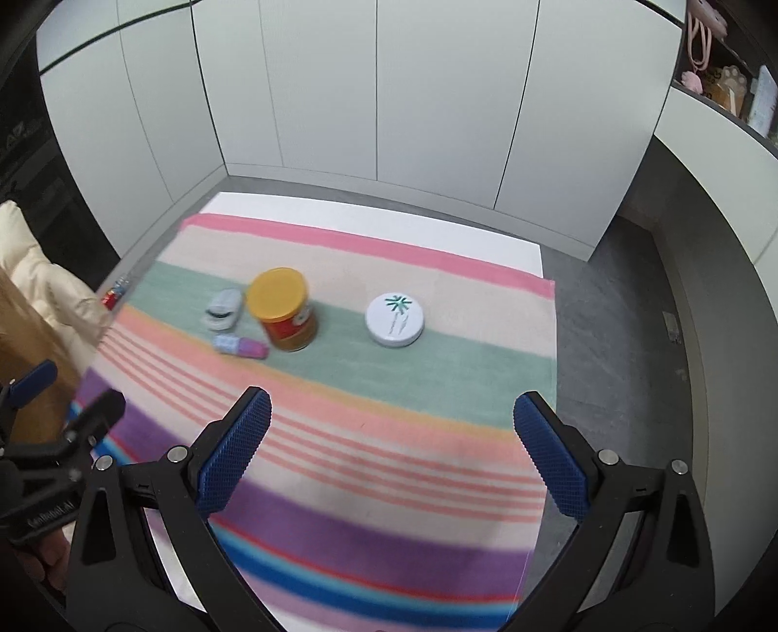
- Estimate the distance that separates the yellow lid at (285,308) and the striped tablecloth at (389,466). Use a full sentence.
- The yellow lid at (285,308) and the striped tablecloth at (389,466) are 15.8 centimetres apart.
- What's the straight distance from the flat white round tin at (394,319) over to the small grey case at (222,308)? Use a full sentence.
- Between the flat white round tin at (394,319) and the small grey case at (222,308), the distance is 18.6 centimetres.
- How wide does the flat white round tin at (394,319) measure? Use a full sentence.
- To grasp the flat white round tin at (394,319), the gripper must open about 5.7 centimetres.
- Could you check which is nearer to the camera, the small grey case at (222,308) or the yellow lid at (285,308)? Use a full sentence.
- Of the small grey case at (222,308) and the yellow lid at (285,308), the camera is closer to the yellow lid.
